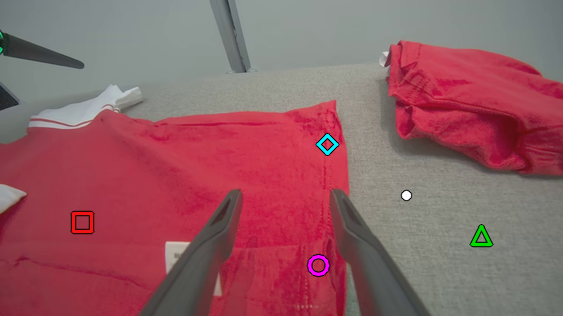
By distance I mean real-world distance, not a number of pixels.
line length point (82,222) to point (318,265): 17.5 centimeters
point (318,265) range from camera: 11.0 centimeters
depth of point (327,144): 17.4 centimeters
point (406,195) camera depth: 14.4 centimeters
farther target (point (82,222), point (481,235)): point (82,222)
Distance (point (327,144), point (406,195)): 6.6 centimeters
